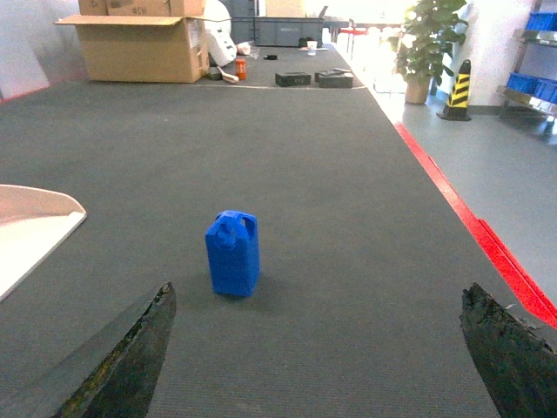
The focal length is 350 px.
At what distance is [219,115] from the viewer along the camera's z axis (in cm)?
105.8

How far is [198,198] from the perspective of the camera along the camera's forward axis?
0.601m

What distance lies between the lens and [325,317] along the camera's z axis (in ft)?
1.207

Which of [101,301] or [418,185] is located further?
[418,185]

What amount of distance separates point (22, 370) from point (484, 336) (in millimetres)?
380

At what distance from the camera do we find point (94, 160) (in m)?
0.740

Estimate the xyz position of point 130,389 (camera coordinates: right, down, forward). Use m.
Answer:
(-0.034, 0.038, 0.076)

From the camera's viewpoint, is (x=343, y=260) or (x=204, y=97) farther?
(x=204, y=97)

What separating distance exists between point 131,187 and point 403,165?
54.9 cm

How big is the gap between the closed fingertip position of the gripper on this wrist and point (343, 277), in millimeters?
333

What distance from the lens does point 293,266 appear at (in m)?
0.441

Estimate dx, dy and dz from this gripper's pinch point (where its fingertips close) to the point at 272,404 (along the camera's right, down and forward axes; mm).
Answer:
(-20, 134, 186)

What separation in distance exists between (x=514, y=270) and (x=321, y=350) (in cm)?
27.8

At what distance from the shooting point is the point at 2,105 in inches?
45.25

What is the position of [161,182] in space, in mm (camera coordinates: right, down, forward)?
(-234, -62, 655)

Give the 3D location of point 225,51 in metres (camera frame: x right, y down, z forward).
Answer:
(-0.325, -0.889, 1.886)

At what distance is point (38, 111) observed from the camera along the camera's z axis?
1.084 m

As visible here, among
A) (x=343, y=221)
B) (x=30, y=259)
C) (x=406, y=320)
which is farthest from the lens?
(x=343, y=221)

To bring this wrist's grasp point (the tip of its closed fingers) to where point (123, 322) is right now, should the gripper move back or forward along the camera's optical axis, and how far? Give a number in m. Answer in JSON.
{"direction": "back", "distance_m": 0.021}

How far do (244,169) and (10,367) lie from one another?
49.4 centimetres

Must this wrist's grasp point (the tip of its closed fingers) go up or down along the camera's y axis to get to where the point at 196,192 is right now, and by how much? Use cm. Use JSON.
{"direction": "up", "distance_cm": 6.5}

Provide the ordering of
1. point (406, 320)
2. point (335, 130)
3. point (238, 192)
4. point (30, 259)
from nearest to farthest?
point (406, 320), point (30, 259), point (238, 192), point (335, 130)

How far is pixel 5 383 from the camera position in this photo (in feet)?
0.987

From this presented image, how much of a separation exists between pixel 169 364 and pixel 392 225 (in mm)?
365

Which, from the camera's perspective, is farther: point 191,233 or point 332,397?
point 191,233

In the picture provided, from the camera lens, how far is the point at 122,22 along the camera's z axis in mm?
1285

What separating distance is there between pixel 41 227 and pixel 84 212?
61mm
